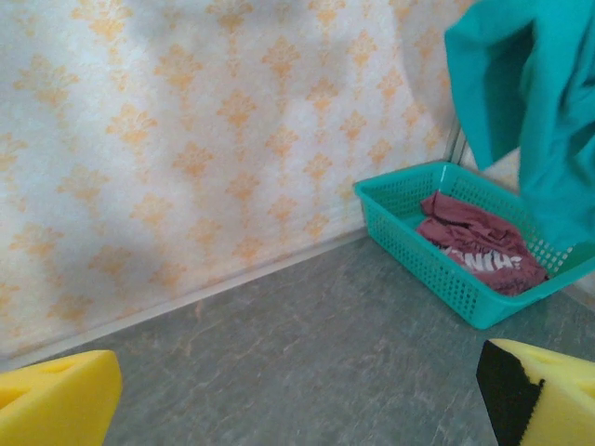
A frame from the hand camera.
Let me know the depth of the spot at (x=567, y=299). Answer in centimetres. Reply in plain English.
60.5 centimetres from the camera.
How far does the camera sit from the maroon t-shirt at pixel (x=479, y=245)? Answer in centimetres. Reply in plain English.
64.2 centimetres or so.
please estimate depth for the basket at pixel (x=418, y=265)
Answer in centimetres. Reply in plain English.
Estimated at 61.5 centimetres.
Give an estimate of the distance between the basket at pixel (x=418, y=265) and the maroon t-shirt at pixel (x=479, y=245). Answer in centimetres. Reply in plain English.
Roughly 12.4 centimetres in a straight line.
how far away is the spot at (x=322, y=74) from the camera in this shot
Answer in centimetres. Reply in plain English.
Roughly 55.3 centimetres.
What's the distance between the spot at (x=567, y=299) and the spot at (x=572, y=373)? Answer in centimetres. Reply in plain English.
Roughly 67.8 centimetres.
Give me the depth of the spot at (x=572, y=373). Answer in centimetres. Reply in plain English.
Somewhere near 7.0 centimetres.
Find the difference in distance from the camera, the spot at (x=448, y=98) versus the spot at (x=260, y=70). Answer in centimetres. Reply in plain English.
21.9 centimetres.
